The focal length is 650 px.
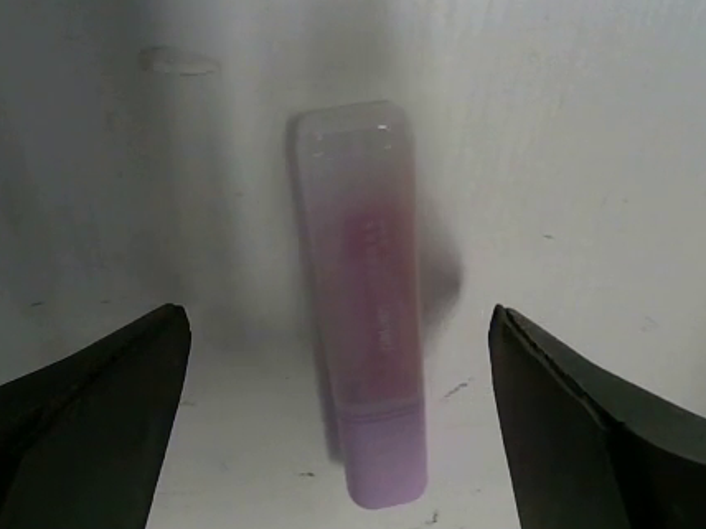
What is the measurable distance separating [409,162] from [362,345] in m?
0.046

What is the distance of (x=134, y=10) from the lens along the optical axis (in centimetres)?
11.1

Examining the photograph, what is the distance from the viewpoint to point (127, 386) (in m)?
0.112

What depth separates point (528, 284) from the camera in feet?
0.545

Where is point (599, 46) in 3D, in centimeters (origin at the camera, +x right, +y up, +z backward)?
(5.0, 4.4, -12.9)

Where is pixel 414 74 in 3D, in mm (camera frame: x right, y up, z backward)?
(12, 38, -127)

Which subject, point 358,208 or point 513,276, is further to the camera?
point 513,276

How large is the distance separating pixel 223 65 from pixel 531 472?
9.3cm

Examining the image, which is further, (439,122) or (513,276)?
(513,276)

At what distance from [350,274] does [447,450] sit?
0.086m

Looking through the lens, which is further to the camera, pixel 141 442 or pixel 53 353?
pixel 53 353

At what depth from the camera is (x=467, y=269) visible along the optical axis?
16.0 cm

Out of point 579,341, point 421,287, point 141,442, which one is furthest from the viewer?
point 579,341

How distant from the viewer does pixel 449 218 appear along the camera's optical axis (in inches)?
5.88

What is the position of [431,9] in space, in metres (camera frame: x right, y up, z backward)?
(0.015, 0.048, -0.119)

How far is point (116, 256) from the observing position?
141 millimetres

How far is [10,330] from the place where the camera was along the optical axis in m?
0.149

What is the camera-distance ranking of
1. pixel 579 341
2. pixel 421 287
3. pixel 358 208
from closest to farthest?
pixel 358 208, pixel 421 287, pixel 579 341

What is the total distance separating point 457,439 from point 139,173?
0.414ft

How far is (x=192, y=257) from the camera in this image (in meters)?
0.144

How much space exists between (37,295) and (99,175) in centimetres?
3.5

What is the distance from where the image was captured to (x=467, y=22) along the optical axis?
0.122 metres

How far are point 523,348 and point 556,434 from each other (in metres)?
0.022
